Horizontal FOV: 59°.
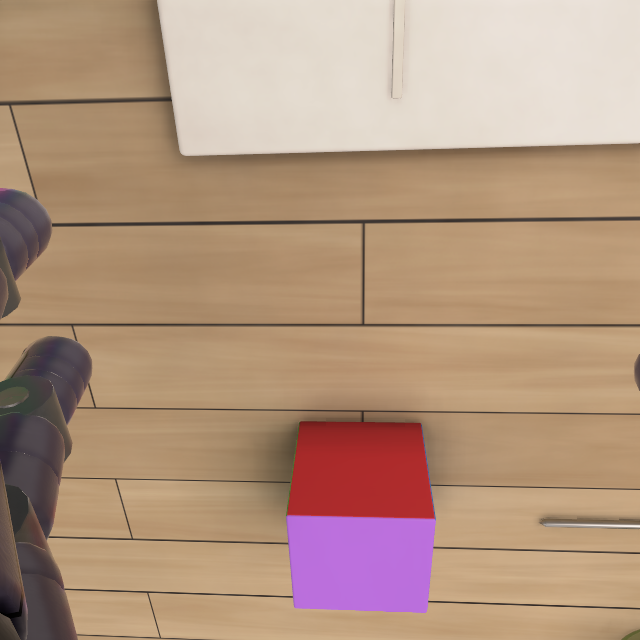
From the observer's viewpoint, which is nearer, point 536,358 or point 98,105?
point 98,105

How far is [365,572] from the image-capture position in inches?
15.90

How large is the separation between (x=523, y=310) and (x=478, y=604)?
334 mm

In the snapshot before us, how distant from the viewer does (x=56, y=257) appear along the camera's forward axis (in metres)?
0.408

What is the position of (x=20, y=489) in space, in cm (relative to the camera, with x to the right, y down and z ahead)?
(-5.9, 3.4, 11.3)

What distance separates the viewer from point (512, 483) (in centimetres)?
48.8

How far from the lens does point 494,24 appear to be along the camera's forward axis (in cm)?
30.5

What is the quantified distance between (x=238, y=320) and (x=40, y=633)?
0.340 metres

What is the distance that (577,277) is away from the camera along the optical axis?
39.2 centimetres

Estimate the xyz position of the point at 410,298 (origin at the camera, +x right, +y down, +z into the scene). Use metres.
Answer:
(0.065, -0.015, 0.407)

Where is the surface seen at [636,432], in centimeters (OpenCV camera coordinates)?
(25.2, 9.0, 45.3)

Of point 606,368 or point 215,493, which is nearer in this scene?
point 606,368

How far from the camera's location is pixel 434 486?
49.5 cm

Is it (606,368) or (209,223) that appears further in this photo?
(606,368)

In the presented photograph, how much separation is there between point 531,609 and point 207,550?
328mm

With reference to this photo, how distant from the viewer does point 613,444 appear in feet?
1.511

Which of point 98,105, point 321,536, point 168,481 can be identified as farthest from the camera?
point 168,481

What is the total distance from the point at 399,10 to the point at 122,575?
0.563 meters

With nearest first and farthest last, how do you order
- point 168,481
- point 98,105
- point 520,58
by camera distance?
point 520,58
point 98,105
point 168,481

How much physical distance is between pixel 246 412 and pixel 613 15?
1.184ft

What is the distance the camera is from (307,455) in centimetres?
43.1

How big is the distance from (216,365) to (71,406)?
0.293 metres

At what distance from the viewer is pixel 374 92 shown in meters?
0.323
